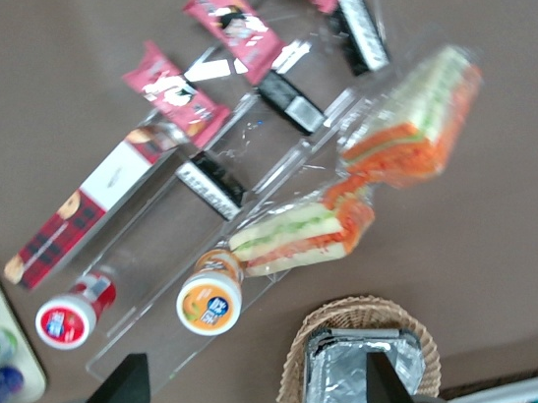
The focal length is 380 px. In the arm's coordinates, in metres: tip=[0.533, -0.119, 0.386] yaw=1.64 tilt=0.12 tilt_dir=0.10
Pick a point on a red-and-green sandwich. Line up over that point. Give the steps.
Red-and-green sandwich: at (295, 236)
Spot straight below the gripper: (273, 235)
Offset right in the image ≈ 0.019 m
Offset up in the image ≈ 0.005 m
Image right, in the arm's axes = (cos(yaw), sin(yaw)) = (cos(1.64), sin(1.64)) = (-0.069, 0.998)
Image up, in the arm's axes = (-sin(yaw), cos(yaw)) = (-0.998, -0.069)
Move = offset right × image right + offset up × image up = 0.019 × (-0.069, 0.998) + 0.005 × (-0.998, -0.069) = (-0.006, 0.019) m
New position = tip + move = (0.533, -0.119) + (-0.006, 0.019) = (0.527, -0.100) m
Distance to move = √((-0.006)² + 0.019²) = 0.01992 m
Lined up already (within 0.02 m)? 0.01992 < 0.02, so yes
